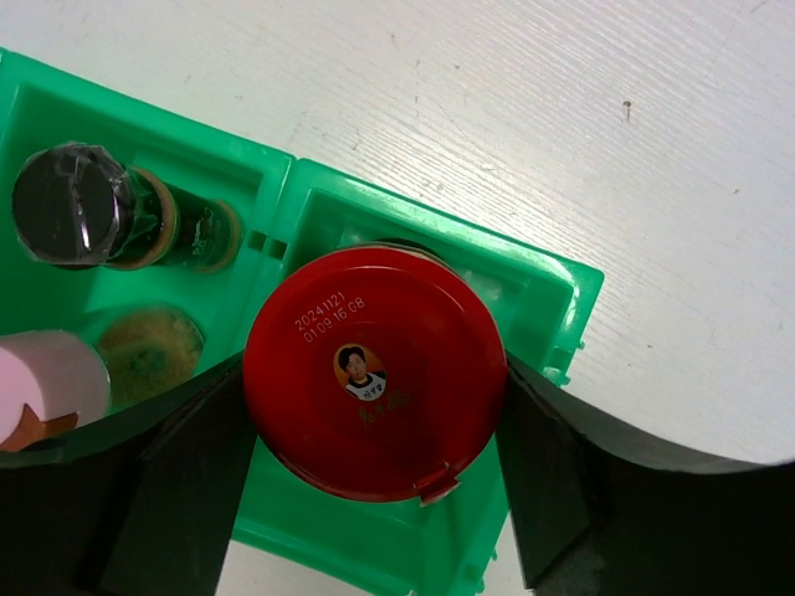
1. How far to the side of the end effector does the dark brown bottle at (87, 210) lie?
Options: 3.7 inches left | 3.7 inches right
3.7 inches left
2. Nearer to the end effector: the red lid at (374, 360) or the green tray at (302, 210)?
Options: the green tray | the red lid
the red lid
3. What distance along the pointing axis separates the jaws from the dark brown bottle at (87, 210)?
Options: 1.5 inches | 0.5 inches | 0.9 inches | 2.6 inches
1.5 inches
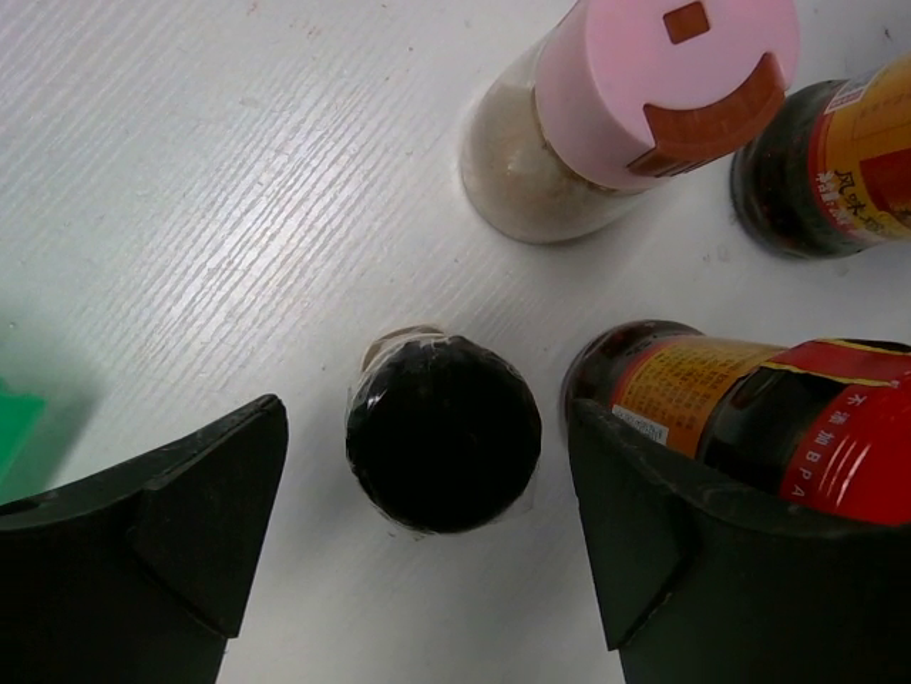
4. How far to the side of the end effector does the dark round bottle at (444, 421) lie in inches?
0.2 inches right
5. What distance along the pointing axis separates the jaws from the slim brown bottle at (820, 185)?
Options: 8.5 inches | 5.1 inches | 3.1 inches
3.1 inches
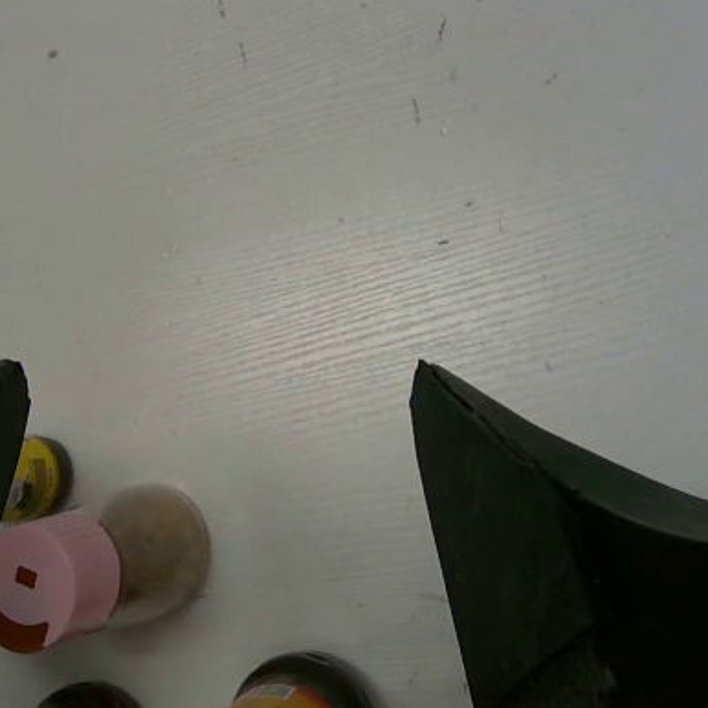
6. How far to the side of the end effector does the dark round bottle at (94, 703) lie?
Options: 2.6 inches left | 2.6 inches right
2.6 inches left
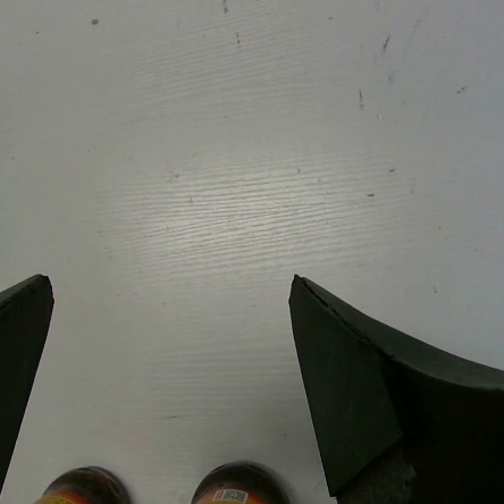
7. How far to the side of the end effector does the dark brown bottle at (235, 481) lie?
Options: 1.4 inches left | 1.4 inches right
1.4 inches right
